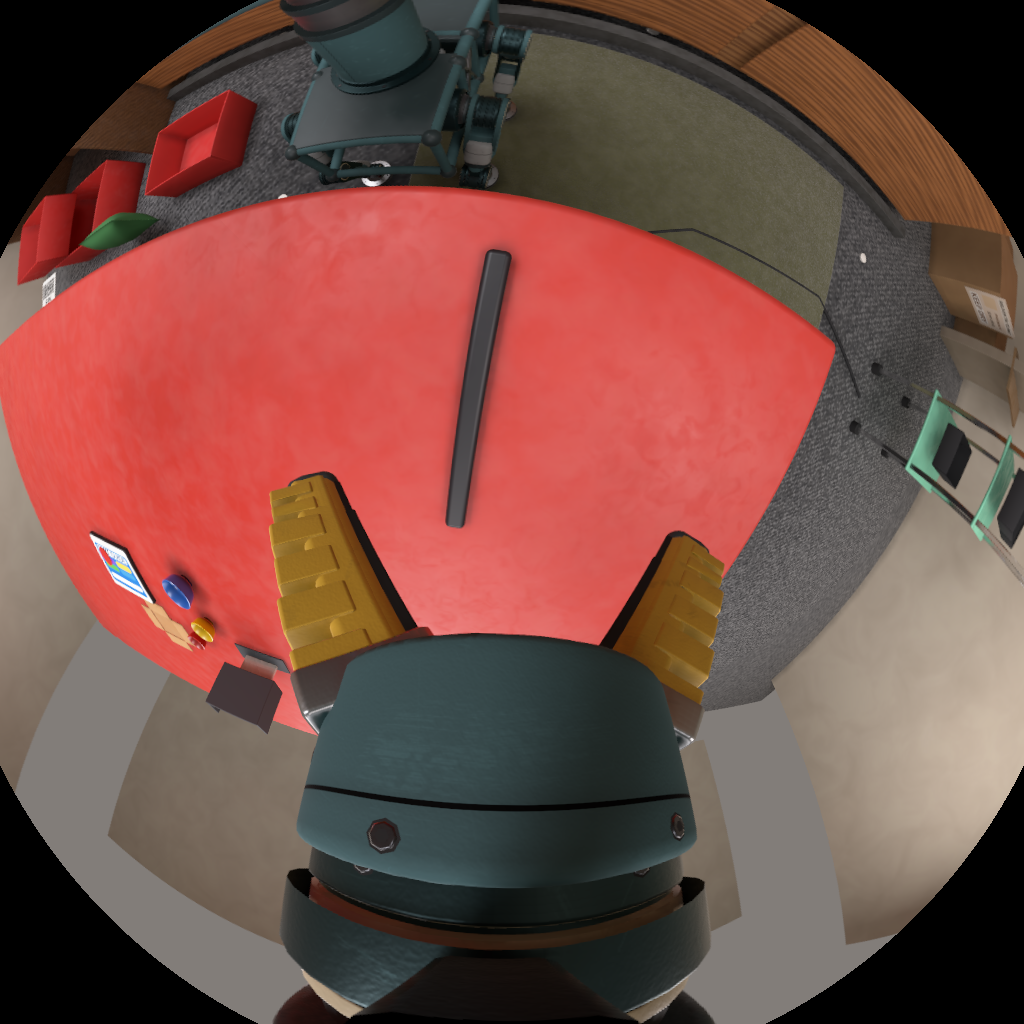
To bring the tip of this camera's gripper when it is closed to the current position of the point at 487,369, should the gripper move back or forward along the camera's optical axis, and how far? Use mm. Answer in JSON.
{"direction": "forward", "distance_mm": 160}

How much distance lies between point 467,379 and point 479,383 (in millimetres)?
11

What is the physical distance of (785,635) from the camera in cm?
194.8

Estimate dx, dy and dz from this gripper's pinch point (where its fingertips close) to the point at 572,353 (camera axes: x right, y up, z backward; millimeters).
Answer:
(56, 149, -161)

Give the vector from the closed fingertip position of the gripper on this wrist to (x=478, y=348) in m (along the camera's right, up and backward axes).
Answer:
(-0.025, 0.146, -0.148)

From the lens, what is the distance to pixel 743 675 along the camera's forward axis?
224.5 cm

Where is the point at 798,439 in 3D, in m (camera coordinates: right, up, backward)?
(0.354, 0.090, -0.316)

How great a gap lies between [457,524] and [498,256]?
0.870ft

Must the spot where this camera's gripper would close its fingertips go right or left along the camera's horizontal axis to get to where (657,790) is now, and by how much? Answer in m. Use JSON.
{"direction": "right", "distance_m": 0.021}

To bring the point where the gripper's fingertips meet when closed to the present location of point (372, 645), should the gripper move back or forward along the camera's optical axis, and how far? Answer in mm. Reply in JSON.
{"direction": "back", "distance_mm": 64}

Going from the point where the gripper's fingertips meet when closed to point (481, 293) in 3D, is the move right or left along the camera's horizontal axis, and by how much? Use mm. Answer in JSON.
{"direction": "left", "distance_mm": 22}

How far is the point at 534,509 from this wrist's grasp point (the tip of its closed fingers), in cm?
25.5

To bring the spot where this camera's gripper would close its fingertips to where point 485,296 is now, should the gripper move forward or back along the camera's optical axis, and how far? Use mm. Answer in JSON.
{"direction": "forward", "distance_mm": 123}

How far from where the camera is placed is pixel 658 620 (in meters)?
0.075

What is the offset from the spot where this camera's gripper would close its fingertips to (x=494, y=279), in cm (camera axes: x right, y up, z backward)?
(-1.1, 19.6, -11.5)

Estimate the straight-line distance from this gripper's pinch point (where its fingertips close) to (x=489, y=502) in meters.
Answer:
0.250

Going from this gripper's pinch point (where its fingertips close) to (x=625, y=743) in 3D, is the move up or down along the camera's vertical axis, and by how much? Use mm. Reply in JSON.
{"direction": "down", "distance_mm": 20}

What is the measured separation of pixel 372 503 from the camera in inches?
14.38

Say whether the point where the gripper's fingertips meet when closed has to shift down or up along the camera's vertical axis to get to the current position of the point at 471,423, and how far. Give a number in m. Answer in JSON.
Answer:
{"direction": "up", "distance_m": 0.089}
